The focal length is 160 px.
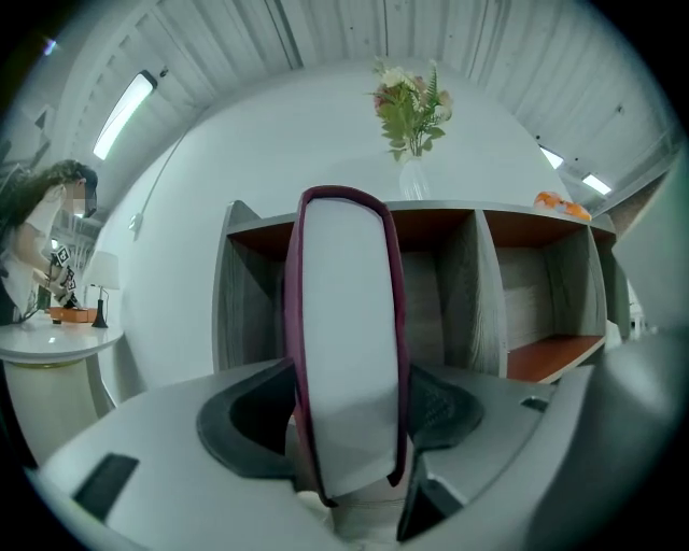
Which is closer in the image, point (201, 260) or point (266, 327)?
point (266, 327)

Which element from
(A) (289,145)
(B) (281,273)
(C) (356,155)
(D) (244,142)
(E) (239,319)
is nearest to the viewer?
(E) (239,319)

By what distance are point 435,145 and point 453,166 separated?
3.23 inches

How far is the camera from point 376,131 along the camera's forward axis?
367 millimetres

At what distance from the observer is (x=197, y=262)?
14.27 inches

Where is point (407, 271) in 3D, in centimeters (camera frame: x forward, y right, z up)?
(26.9, 10.9, 0.7)

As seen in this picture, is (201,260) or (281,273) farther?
(201,260)

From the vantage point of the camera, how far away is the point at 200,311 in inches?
12.99

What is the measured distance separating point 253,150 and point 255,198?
248mm

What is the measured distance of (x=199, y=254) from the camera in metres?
0.366

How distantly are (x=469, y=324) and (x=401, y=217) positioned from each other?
15.8cm

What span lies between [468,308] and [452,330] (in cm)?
6.0

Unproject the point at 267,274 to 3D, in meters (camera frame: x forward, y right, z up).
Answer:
(0.275, -0.138, 0.002)

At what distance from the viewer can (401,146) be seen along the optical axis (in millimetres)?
231

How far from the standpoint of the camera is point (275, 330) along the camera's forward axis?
27.4 centimetres

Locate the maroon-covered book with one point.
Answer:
(345, 354)

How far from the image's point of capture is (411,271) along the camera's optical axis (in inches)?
10.55

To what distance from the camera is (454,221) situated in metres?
0.168
